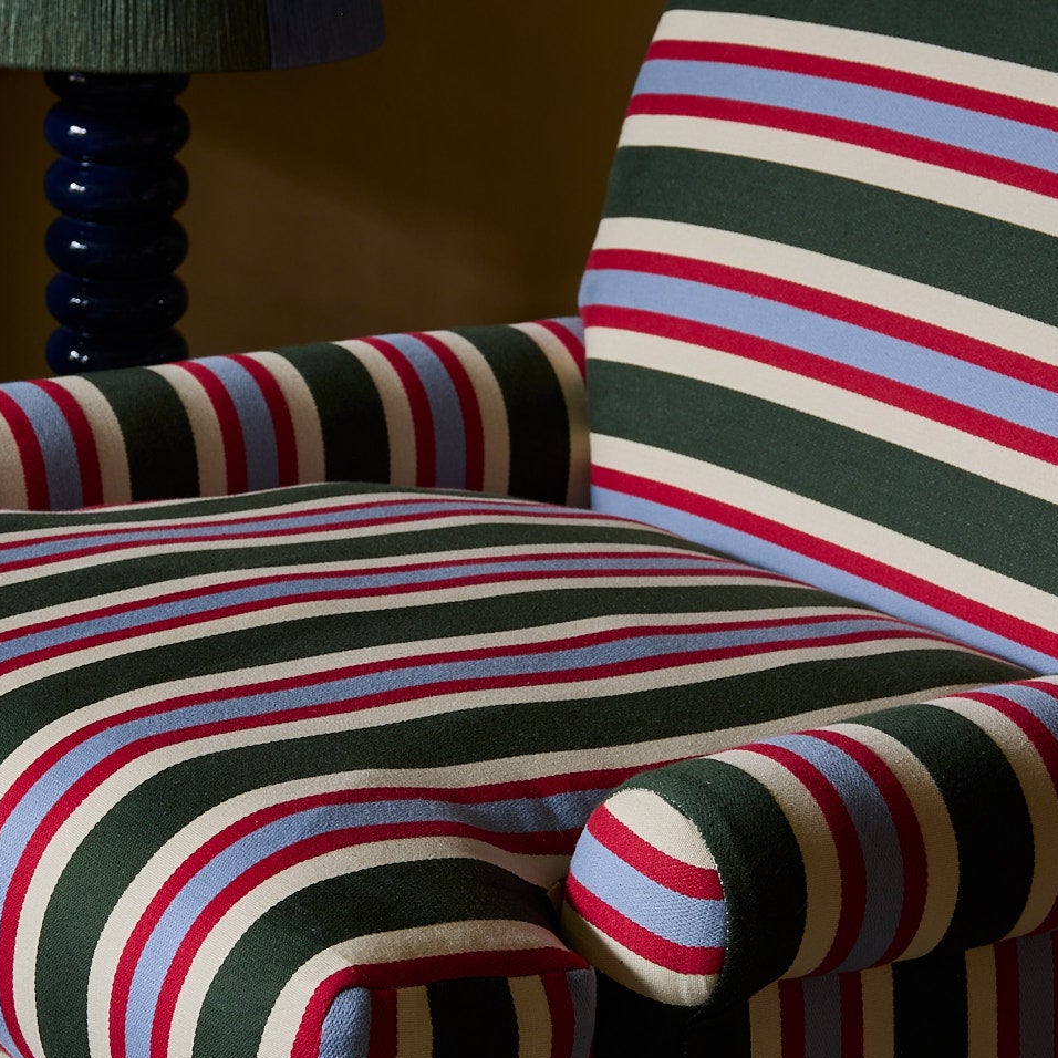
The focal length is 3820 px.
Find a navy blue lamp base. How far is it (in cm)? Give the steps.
Location: (114, 219)
Edges: (114, 366), (116, 76)
Apparent size = √((116 - 114)² + (366 - 76)²) = 290 px
Physical size ≈ 26.0 cm
Distance from the camera = focal length × physical size / apparent size = 3820 × 26.0 / 290 = 342.5 cm
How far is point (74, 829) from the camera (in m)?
2.390
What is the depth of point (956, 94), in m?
2.916
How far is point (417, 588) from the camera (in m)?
2.703
